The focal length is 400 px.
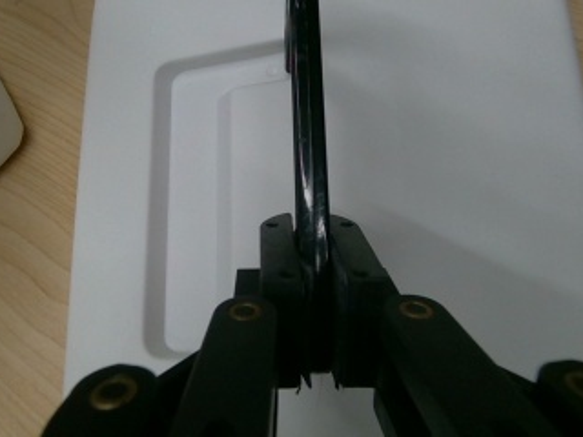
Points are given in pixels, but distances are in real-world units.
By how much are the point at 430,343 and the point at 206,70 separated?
0.127 metres

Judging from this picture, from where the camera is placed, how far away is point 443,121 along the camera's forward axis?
121mm

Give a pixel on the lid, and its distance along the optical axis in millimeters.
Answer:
(450,182), 111 millimeters

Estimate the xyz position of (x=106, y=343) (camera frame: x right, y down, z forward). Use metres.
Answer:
(-0.059, 0.040, 0.124)

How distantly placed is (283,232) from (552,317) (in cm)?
6.7

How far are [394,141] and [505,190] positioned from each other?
0.033 m

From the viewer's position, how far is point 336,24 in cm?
14.1

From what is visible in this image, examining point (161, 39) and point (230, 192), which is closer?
point (230, 192)

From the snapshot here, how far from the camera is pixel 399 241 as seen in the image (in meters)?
0.112

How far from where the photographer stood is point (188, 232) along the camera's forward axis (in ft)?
0.436

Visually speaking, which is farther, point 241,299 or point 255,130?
point 255,130

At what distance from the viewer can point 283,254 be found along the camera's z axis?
8.6 centimetres

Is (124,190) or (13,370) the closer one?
(124,190)

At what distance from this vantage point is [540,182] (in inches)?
4.07

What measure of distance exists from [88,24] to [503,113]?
195mm

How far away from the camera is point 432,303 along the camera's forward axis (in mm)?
72

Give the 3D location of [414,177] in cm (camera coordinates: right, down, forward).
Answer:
(3.5, -1.2, 11.6)

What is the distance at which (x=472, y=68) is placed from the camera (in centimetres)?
13.5
